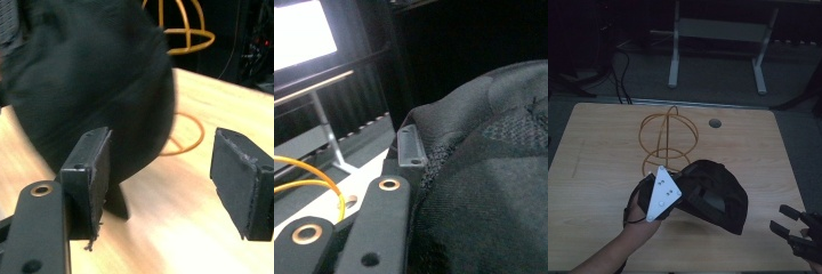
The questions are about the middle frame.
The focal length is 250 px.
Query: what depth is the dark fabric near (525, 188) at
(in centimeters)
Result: 7.4 cm
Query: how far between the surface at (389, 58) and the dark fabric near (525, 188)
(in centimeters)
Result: 158.9 cm
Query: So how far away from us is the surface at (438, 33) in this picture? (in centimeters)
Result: 137.1 cm
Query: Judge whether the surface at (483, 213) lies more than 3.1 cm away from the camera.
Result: yes
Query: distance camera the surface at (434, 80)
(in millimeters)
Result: 1579 mm
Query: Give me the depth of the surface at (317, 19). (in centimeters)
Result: 168.9 cm
